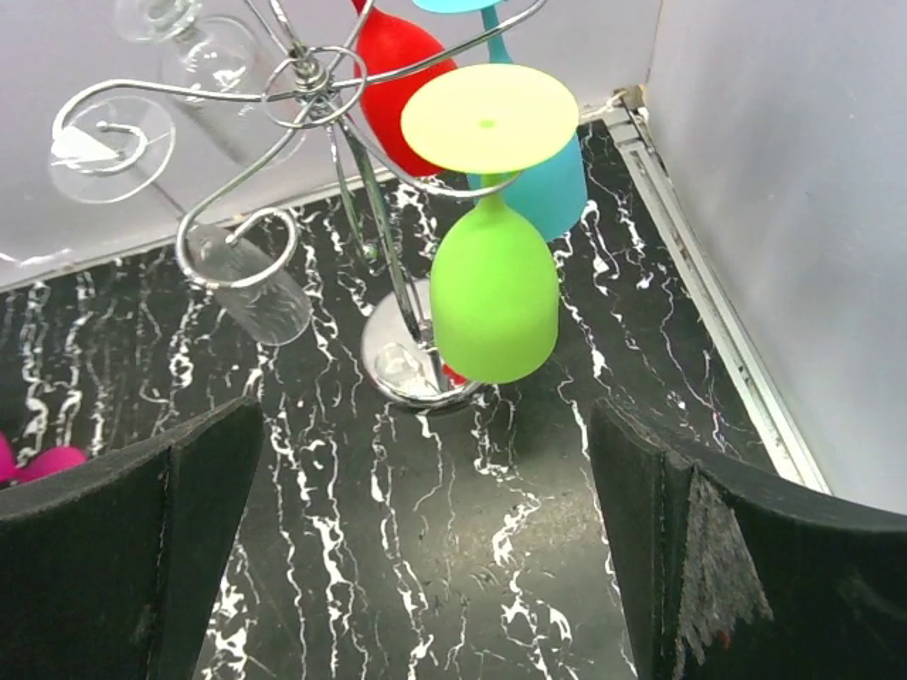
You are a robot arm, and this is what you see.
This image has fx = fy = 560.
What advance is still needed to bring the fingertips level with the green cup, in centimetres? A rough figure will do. about 13 centimeters
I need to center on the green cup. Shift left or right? right
